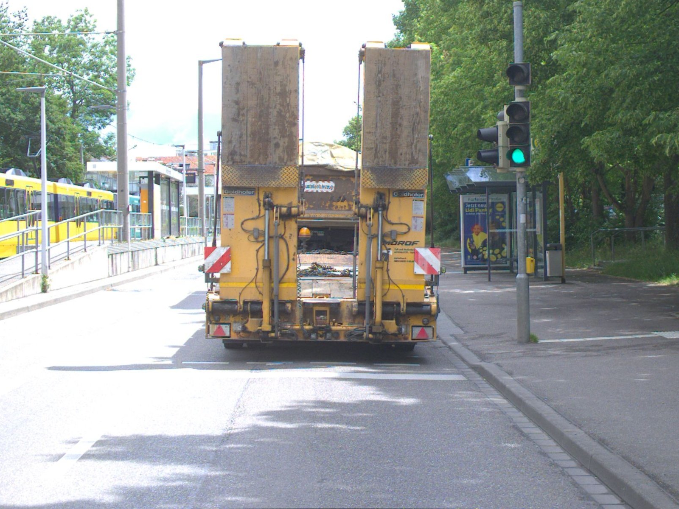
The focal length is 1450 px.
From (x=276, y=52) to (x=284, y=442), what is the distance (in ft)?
19.8

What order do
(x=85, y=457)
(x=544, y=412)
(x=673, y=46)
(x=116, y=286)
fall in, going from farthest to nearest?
(x=116, y=286) → (x=673, y=46) → (x=544, y=412) → (x=85, y=457)

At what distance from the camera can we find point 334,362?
16.0 m

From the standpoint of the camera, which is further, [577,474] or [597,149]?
[597,149]

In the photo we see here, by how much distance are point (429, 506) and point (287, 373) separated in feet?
22.6

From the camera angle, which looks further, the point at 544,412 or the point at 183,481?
the point at 544,412

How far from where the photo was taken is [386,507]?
787 cm

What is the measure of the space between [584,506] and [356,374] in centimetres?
691

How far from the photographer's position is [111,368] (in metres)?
15.4

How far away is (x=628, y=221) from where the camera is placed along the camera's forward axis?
44.6m

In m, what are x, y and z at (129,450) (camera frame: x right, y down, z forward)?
(-1.41, 1.31, 9.76)

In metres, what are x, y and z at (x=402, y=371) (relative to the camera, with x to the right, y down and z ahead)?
(0.66, 1.22, 15.21)

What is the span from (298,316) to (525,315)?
7.62m

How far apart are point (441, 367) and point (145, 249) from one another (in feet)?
94.1

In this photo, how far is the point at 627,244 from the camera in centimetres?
4439

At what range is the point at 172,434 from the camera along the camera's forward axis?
10.5 meters

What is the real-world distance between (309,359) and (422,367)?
1.29 metres

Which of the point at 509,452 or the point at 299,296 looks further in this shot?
the point at 299,296

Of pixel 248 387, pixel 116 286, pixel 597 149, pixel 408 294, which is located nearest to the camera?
pixel 248 387

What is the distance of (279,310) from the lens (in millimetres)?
15280

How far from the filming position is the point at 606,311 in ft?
73.5

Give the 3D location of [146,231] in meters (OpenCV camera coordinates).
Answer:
(-5.99, -0.71, 45.10)

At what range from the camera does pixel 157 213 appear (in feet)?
157
